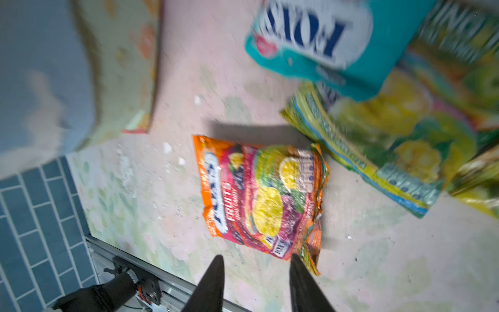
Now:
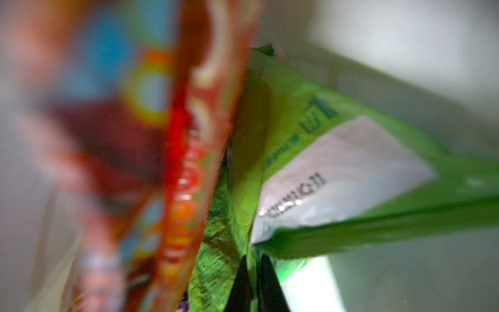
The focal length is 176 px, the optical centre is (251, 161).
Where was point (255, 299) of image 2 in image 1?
on the gripper
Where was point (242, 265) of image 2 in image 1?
on the gripper
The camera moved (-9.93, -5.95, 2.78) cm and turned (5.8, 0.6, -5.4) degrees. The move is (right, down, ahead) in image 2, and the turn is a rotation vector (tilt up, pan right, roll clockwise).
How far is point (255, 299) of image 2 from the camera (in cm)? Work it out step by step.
Same point in image 1: it moves with the camera, so can't triangulate
Estimated depth ≈ 7.6 cm
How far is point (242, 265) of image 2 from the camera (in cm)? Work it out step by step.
Same point in image 1: it moves with the camera, so can't triangulate
Estimated depth ≈ 8.3 cm
